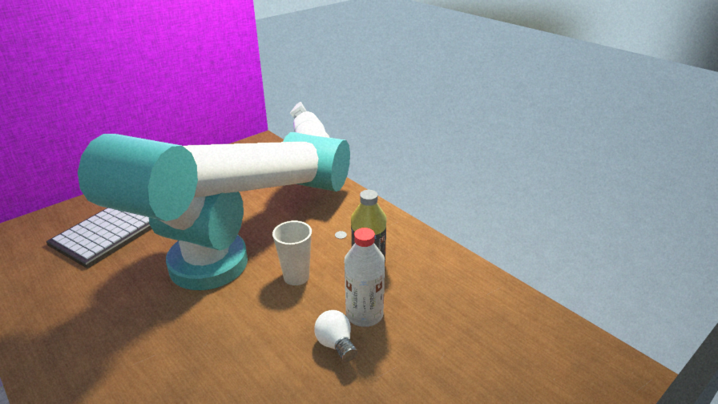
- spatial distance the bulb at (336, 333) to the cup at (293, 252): 17 cm.
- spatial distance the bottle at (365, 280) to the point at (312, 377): 16 cm.
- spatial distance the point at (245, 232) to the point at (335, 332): 37 cm.
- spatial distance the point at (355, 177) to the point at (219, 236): 204 cm.
